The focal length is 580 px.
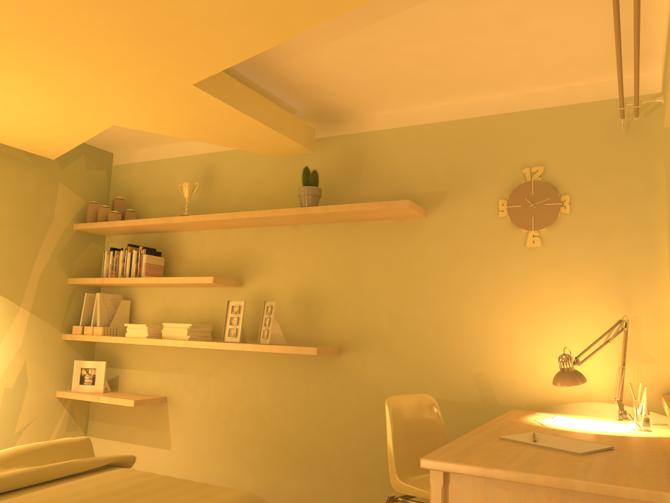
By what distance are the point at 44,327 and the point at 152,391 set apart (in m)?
0.87

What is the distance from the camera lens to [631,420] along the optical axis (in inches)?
108

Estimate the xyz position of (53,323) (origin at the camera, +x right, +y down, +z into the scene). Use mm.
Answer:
(-1987, 507, 4102)

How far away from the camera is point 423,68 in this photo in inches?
116

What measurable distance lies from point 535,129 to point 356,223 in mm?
1146

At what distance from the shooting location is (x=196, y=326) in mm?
3721

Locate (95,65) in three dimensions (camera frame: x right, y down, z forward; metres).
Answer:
(-1.02, -0.80, 2.48)

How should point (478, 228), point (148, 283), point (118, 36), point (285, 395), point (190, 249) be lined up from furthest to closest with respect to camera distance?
point (190, 249), point (148, 283), point (285, 395), point (478, 228), point (118, 36)

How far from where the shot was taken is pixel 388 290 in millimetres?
3382

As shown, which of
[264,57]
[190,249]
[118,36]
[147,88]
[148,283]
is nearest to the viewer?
[118,36]

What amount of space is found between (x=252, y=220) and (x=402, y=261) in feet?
3.20

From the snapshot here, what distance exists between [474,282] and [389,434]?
1.02 meters

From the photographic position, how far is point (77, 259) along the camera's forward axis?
4.29m

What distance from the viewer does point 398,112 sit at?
351 cm

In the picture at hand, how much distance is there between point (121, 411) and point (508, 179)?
3.11 metres

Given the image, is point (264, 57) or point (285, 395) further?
point (285, 395)

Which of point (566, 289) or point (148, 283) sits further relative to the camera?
point (148, 283)

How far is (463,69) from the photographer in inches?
115

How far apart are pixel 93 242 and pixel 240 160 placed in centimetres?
137

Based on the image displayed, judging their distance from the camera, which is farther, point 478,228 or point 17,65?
point 478,228

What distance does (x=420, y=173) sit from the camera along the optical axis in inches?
134

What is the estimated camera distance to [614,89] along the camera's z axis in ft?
9.75

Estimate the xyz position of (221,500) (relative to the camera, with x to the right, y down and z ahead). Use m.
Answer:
(-0.42, 0.93, 2.17)
